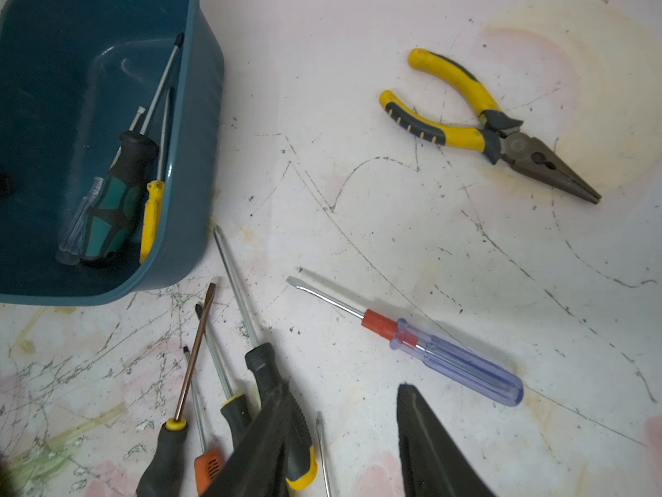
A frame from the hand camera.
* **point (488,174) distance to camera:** 20 centimeters.
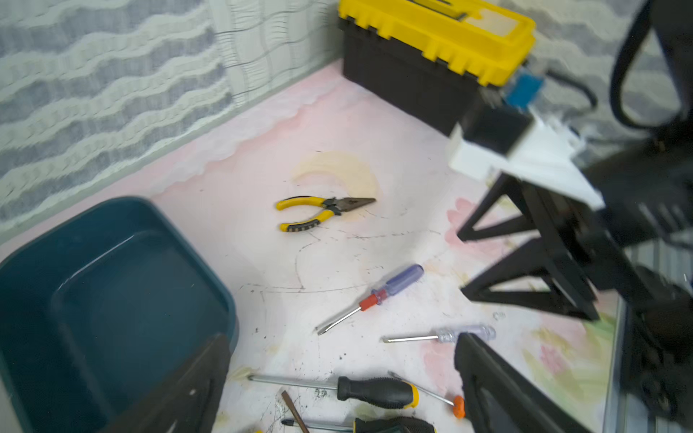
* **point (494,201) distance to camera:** 23 centimeters.
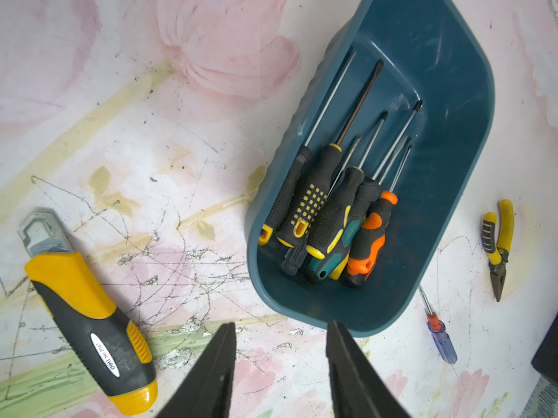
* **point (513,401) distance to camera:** 49 centimeters.
